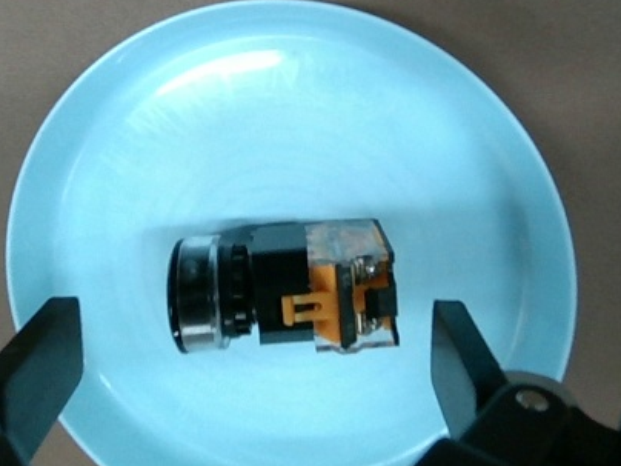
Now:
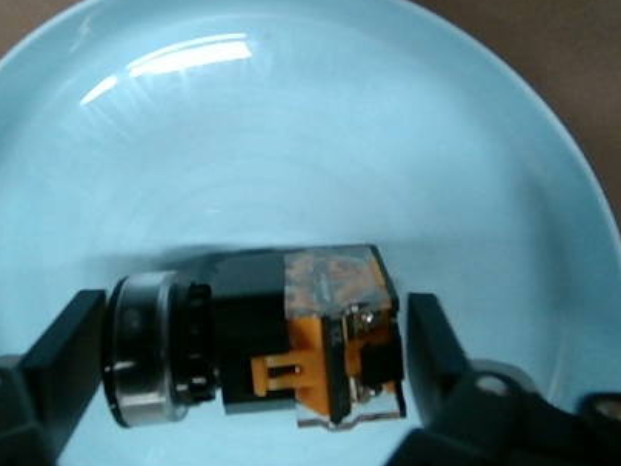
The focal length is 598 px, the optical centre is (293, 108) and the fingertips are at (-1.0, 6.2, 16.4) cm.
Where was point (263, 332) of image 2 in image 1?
[290, 278]
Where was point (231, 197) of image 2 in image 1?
[263, 180]
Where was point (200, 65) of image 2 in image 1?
[240, 74]
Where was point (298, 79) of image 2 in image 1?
[318, 86]
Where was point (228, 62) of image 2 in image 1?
[262, 72]
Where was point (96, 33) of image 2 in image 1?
[157, 50]
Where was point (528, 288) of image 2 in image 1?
[496, 253]
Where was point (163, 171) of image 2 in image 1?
[209, 158]
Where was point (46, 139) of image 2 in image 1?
[115, 133]
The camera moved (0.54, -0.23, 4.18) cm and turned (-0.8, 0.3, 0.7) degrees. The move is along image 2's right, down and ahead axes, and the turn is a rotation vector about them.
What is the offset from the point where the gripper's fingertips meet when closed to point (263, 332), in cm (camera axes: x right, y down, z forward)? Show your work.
In image 1: (290, 278)
Lens distortion: small
Without the rotation = (290, 278) rotated by (0.8, -0.3, -0.7) degrees = (289, 269)
Parallax in y = 269 - 332 = -63 px
Pixels from centre = 269 - 108 = 161 px
Depth = (focal length * move down - pixels from centre * move ahead) / parallax = (598 * (-0.23) - 161 * 4.18) / (-63) = (-137.54 - 672.98) / (-63) = -810.52 / (-63) = 12.9 cm
Right of the camera = (x - centre x) * depth / focal length = (263 - 293) * 12.9 / 598 = -0.6 cm
Down from the camera = (y - centre y) * depth / focal length = (332 - 108) * 12.9 / 598 = 4.8 cm
Offset = (right, down, depth) - fingertips = (-0.6, 4.8, 12.9) - (-1.0, 6.2, 16.4) = (0.4, -1.4, -3.5) cm
Would the fingertips close on that exact spot? maybe
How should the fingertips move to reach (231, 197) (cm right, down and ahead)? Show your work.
In image 1: (263, 180)
Lens distortion: small
Without the rotation = (263, 180) rotated by (0.8, -0.3, -0.7) degrees = (261, 172)
Parallax in x = 261 - 231 = 30 px
Pixels from centre = 261 - 293 = -32 px
Depth = (focal length * move right - pixels from centre * move ahead) / parallax = (598 * 0.54 - (-32) * 4.18) / 30 = (322.92 - (-133.76)) / 30 = 456.68 / 30 = 15.2 cm
Right of the camera = (x - centre x) * depth / focal length = (231 - 293) * 15.2 / 598 = -1.6 cm
Down from the camera = (y - centre y) * depth / focal length = (197 - 108) * 15.2 / 598 = 2.3 cm
Offset = (right, down, depth) - fingertips = (-1.6, 2.3, 15.2) - (-1.0, 6.2, 16.4) = (-0.6, -3.9, -1.2) cm
Would the fingertips close on that exact spot? no
